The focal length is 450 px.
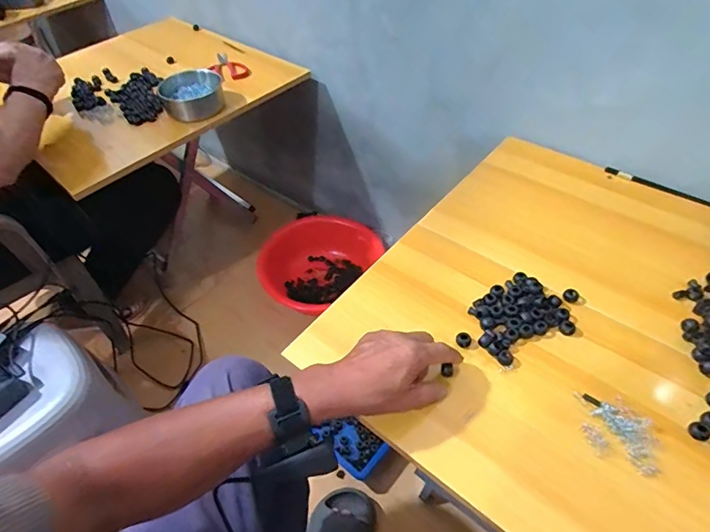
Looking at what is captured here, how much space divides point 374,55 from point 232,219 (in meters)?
0.80

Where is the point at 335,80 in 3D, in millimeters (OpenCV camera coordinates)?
(-46, -429, 1032)

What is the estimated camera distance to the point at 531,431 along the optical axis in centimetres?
47.7

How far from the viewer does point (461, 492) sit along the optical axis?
44.7 centimetres

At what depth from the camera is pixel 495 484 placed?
45.1cm

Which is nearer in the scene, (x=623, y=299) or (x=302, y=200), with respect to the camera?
(x=623, y=299)

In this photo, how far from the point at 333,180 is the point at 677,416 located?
3.285ft

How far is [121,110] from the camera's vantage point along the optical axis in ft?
2.98

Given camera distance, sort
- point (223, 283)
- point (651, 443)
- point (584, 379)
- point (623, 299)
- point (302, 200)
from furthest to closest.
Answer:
point (302, 200) > point (223, 283) > point (623, 299) > point (584, 379) > point (651, 443)

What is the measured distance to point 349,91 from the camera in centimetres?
103.9

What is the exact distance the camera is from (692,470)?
447 millimetres

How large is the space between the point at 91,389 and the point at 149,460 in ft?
1.53

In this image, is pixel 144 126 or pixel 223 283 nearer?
pixel 144 126

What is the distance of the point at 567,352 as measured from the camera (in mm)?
532

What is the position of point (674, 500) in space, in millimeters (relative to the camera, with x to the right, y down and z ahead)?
(285, 210, 429)

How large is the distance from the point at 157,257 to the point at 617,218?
1.04 m

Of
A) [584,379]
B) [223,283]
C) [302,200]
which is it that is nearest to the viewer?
[584,379]

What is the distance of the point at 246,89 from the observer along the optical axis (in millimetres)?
1001

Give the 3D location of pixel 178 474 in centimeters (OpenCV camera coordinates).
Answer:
(-14.9, 17.6, 36.8)

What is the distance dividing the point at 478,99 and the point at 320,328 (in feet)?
1.82

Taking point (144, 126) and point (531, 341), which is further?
point (144, 126)

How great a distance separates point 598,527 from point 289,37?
1.05 m

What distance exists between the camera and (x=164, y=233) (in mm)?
1094
